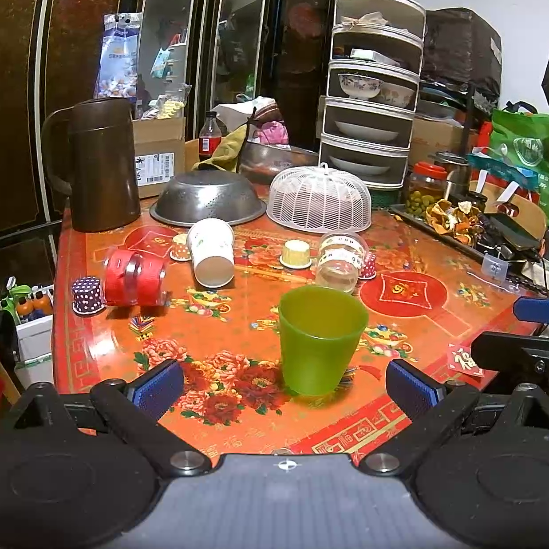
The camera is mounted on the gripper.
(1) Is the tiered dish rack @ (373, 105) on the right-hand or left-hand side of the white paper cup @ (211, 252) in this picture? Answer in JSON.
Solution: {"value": "right"}
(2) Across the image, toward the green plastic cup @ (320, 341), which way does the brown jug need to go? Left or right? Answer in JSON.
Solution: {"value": "right"}
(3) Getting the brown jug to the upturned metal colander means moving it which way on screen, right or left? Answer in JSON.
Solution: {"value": "right"}
